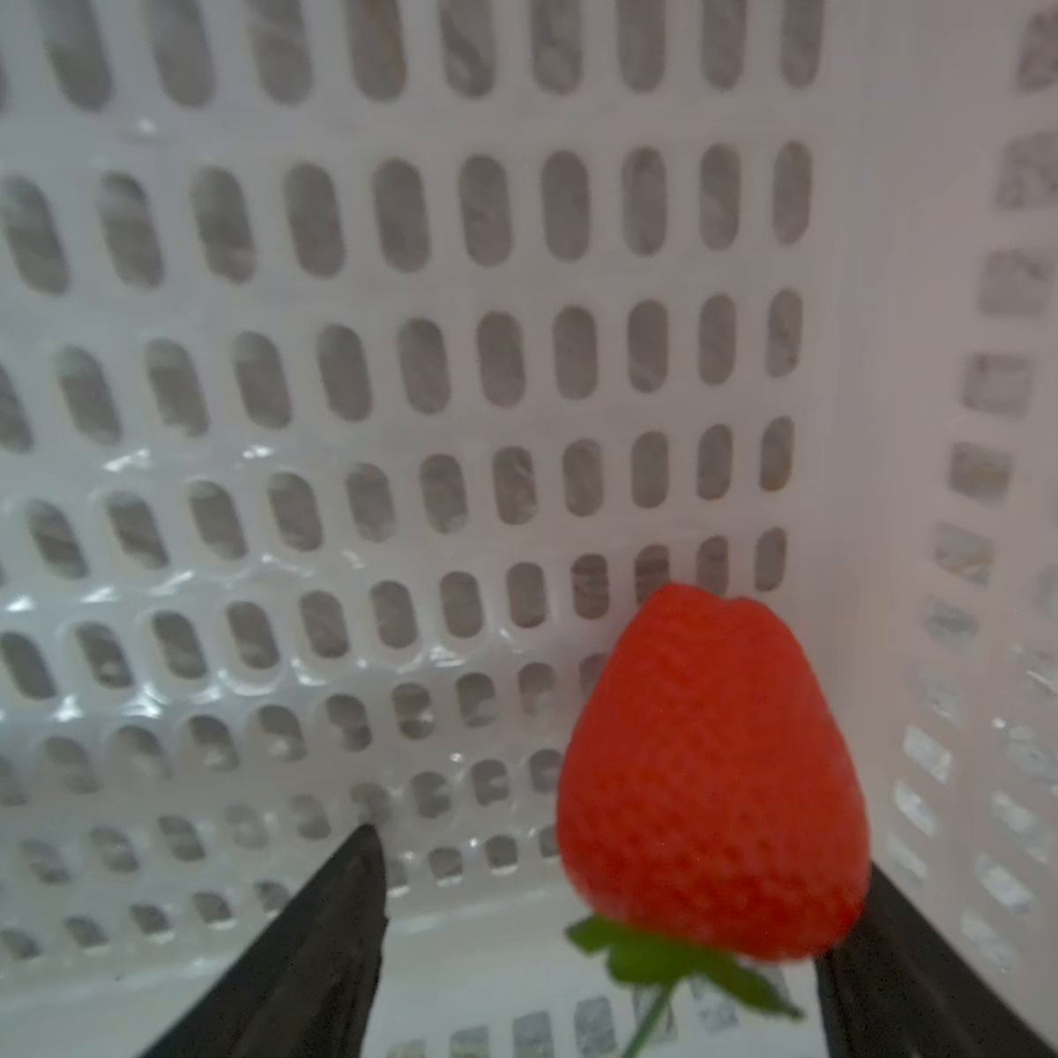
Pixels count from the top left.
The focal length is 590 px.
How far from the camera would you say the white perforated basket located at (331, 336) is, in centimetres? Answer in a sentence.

Relative to the camera, the white perforated basket located at (331, 336) sits at a depth of 7.6cm.

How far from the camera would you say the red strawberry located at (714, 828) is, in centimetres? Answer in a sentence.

Relative to the camera, the red strawberry located at (714, 828) sits at a depth of 6.8cm.

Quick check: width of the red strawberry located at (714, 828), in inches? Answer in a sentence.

Width-wise, the red strawberry located at (714, 828) comes in at 1.5in.

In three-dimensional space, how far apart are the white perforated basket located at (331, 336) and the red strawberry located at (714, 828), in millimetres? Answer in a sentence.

The red strawberry located at (714, 828) lies at a distance from the white perforated basket located at (331, 336) of about 73mm.

